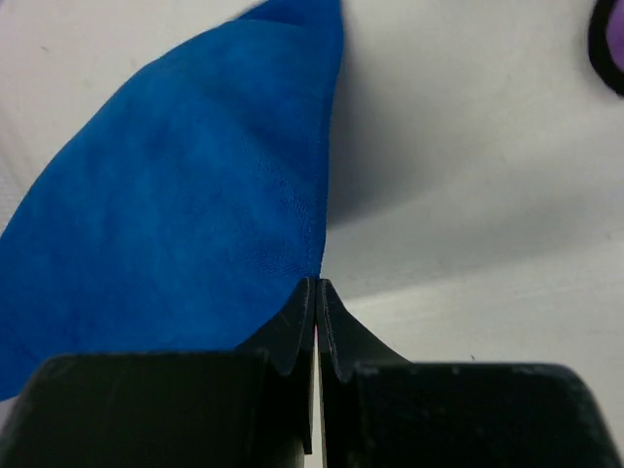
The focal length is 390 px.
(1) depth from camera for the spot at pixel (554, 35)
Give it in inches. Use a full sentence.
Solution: From the viewpoint of this photo, the spot at pixel (554, 35) is 8.5 in away.
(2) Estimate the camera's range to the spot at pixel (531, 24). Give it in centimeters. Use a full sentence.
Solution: Measured from the camera, the spot at pixel (531, 24) is 22.0 cm away.
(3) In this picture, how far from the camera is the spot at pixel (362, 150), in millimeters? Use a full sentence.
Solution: In camera coordinates, the spot at pixel (362, 150) has a depth of 292 mm.
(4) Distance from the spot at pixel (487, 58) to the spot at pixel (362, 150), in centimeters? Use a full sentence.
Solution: From the spot at pixel (362, 150) to the spot at pixel (487, 58) it is 10.2 cm.
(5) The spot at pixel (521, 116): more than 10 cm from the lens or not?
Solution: Yes.
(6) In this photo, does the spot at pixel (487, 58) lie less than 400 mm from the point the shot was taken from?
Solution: Yes.
